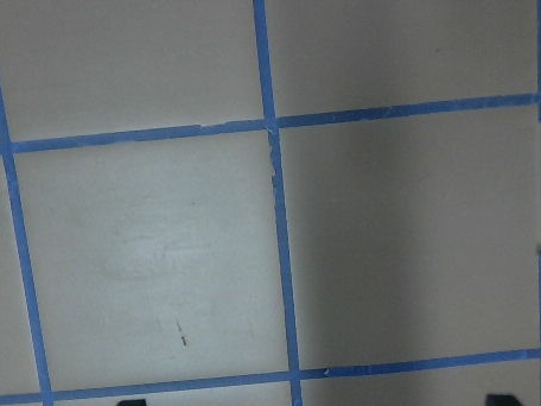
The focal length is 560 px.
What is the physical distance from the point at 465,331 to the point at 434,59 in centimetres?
25.6

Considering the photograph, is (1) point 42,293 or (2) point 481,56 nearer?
(2) point 481,56

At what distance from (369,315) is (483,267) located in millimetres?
115

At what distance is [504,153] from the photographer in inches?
19.66

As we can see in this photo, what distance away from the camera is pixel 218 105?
49.3 centimetres

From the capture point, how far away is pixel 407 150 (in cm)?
49.9

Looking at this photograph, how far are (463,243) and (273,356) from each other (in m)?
0.209

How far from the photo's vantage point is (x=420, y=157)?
50.0 centimetres

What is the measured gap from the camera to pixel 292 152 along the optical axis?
0.500 m

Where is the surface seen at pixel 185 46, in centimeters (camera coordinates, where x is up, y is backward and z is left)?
(13.5, -48.4, 7.4)

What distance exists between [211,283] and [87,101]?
19.8cm

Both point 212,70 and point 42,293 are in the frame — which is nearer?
point 212,70

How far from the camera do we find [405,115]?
1.619 feet

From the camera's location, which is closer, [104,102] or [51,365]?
[104,102]

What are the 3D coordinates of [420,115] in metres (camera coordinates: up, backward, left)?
(0.078, -0.493, -0.133)

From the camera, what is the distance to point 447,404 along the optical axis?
543mm

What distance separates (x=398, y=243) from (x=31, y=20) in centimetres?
37.9

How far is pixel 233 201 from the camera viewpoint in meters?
0.508

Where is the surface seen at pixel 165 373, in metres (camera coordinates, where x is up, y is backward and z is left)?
(-0.165, -0.539, 0.102)

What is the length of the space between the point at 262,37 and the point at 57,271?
0.936 ft

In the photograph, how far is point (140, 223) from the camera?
0.512m
